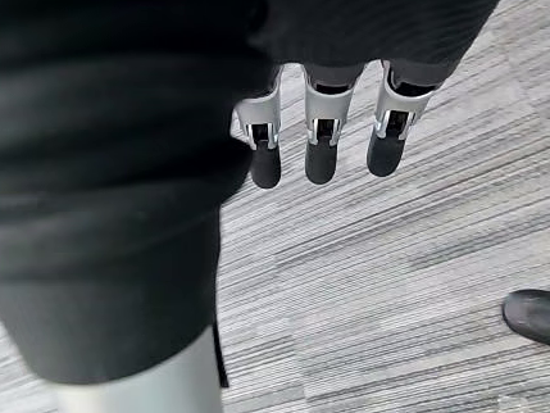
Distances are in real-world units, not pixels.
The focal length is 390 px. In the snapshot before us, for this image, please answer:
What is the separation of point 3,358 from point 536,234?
1123mm

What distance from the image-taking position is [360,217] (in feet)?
2.028

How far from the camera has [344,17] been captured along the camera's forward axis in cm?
6.9

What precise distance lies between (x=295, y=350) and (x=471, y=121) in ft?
1.485

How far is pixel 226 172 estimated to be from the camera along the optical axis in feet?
0.203

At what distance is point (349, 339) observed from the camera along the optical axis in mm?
587

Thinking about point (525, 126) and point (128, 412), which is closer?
point (128, 412)

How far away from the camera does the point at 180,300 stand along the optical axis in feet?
0.204

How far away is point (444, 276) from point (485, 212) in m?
0.109

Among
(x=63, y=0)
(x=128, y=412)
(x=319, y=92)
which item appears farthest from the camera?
(x=319, y=92)

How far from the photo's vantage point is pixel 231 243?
2.385 ft

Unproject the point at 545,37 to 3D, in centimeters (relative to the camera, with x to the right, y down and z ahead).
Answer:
(40.2, -25.1, 55.5)

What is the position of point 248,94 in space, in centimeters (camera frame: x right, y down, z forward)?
(-0.4, -1.8, 6.3)

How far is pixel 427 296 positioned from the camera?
546 mm

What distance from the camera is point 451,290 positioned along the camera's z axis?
1.750ft

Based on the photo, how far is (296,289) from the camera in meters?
0.643

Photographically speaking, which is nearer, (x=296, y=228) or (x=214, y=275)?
(x=214, y=275)

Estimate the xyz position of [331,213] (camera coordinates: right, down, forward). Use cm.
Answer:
(9.6, 1.2, 64.3)

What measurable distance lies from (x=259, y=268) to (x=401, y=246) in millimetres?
248

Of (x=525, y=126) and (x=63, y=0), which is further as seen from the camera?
(x=525, y=126)

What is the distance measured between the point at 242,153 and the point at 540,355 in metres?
0.567

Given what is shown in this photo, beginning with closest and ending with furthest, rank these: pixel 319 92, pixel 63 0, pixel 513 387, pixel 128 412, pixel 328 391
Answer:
pixel 63 0, pixel 128 412, pixel 319 92, pixel 513 387, pixel 328 391

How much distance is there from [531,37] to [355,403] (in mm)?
606
